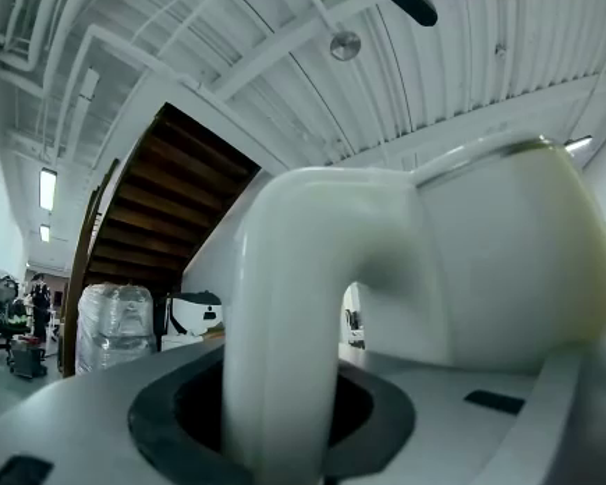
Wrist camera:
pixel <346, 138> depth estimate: 226 cm
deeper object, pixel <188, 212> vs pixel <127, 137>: Pixel <188, 212>
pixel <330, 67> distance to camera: 143 cm
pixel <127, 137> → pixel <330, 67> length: 192 cm
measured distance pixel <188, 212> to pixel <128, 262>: 114 cm
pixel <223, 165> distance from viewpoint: 208 cm
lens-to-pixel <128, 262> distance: 219 cm
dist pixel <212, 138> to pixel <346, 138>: 148 cm
